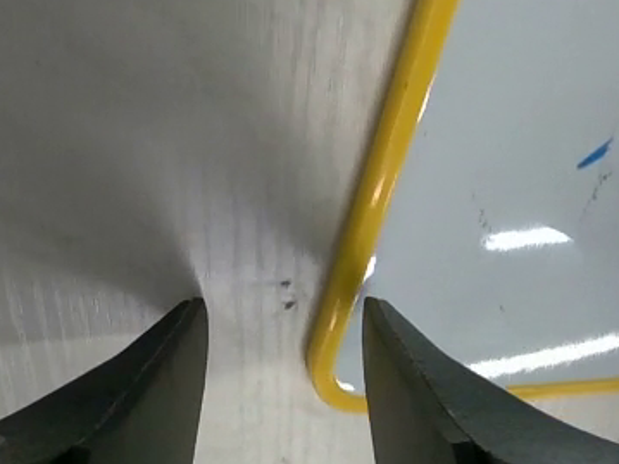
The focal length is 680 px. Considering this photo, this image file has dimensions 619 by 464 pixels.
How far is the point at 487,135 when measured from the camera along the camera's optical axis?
0.479ft

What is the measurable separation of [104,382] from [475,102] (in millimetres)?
91

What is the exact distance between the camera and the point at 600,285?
0.613 feet

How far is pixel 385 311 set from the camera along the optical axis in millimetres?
133

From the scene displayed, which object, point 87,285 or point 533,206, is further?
point 533,206

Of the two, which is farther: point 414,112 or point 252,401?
point 252,401

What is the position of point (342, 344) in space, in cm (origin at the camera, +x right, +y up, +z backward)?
(0.7, -2.8, -17.1)

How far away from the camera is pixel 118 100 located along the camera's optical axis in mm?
117

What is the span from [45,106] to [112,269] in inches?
1.51

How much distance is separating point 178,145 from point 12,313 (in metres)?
0.050

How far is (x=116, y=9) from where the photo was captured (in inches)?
4.25

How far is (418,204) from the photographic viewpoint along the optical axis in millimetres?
151

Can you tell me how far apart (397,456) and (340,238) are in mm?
57

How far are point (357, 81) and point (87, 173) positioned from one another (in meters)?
0.054

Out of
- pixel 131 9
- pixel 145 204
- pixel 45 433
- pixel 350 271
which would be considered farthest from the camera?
pixel 350 271

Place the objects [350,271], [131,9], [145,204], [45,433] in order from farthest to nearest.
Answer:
[350,271] → [145,204] → [131,9] → [45,433]

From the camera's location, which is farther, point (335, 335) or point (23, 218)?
point (335, 335)

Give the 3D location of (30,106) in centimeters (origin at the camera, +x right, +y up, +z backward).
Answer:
(-4.8, 2.1, -11.3)

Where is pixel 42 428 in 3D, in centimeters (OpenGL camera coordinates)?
(-3.1, -2.3, -7.6)

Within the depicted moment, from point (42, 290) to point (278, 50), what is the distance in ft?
0.222

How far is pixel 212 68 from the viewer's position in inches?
4.70

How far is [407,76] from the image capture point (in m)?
0.131

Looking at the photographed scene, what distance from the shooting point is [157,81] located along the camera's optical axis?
11.8cm
